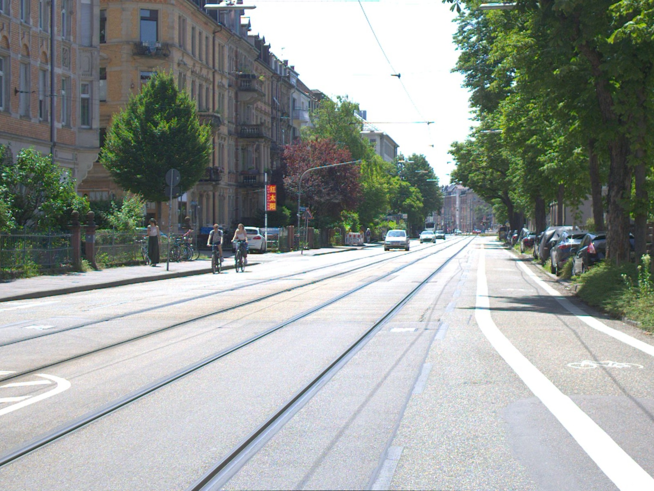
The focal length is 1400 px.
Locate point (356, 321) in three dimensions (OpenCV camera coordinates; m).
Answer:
(0.45, 1.16, 21.43)

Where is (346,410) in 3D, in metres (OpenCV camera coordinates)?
(0.16, 1.31, 11.26)

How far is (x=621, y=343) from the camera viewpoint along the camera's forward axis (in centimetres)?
1741

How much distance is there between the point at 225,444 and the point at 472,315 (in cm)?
1339

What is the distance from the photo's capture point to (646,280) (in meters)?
25.0

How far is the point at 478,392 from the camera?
40.9ft

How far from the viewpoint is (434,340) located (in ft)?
59.0

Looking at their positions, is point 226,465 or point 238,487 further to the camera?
point 226,465

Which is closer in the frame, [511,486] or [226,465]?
[511,486]

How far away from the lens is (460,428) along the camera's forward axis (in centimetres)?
1034

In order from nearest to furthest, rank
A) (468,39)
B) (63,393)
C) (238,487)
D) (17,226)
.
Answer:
(238,487)
(63,393)
(17,226)
(468,39)

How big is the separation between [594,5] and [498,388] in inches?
776

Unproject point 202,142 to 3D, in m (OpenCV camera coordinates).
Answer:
(-6.11, -5.01, 68.69)

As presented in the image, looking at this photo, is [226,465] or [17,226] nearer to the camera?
[226,465]

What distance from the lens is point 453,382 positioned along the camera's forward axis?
13217mm

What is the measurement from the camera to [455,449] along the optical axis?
368 inches

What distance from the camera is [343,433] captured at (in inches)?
394

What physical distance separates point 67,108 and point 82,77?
2914mm

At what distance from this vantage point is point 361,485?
8.10 m

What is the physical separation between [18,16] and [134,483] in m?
49.4

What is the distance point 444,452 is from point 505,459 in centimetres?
47

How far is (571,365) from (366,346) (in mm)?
3511

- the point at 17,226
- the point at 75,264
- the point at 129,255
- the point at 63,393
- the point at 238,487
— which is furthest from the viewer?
the point at 129,255
